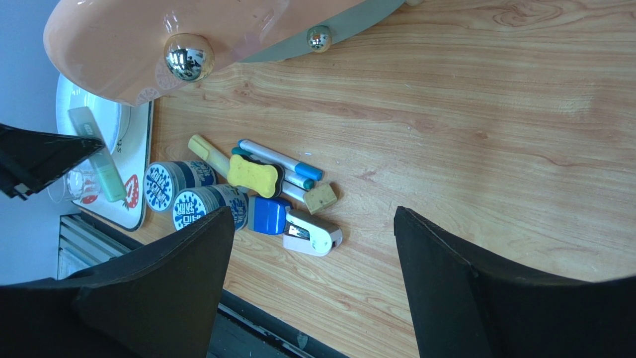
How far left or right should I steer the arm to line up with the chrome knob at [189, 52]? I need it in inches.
That's 2.2 in left.
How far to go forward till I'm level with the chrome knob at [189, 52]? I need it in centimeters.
It's 5.4 cm.
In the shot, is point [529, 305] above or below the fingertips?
Point [529, 305] appears below the fingertips in the shot.
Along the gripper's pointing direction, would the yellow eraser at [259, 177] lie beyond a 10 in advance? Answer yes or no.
No.
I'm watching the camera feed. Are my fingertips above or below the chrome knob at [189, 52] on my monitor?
In the picture, the fingertips are below the chrome knob at [189, 52].
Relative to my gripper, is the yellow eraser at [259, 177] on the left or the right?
That's left.
